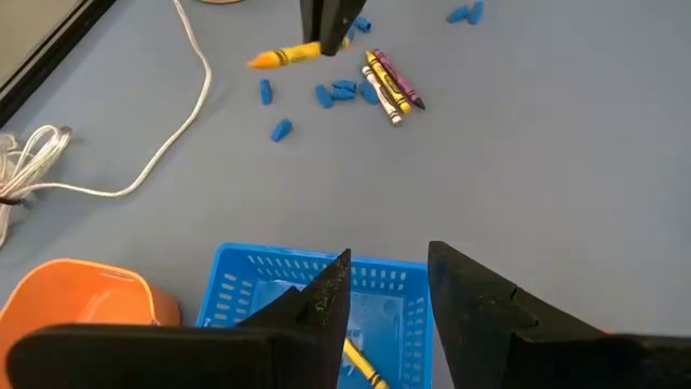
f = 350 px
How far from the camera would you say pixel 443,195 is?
About 31.3 centimeters.

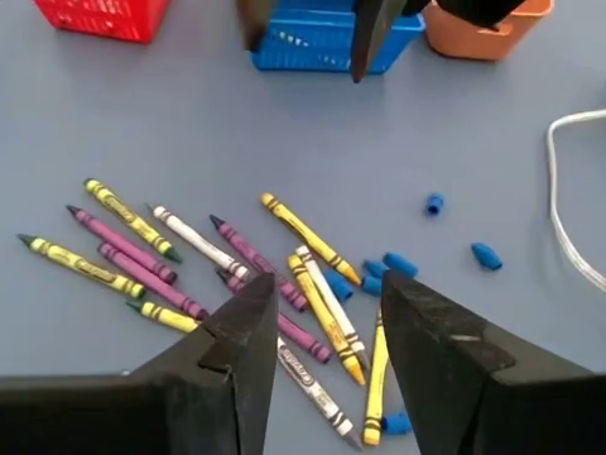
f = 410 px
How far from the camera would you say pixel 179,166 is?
About 30.5 centimeters.

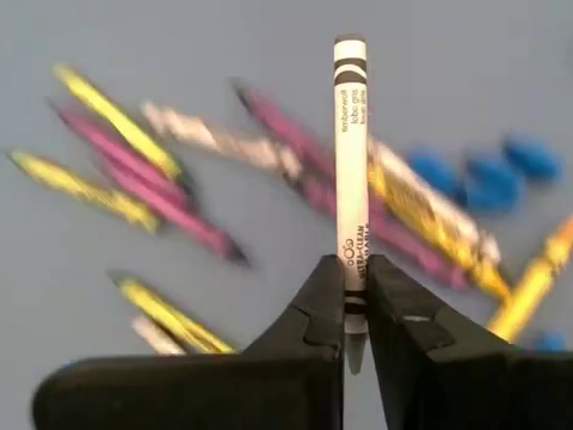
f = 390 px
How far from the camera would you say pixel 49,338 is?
About 20.3 centimeters.

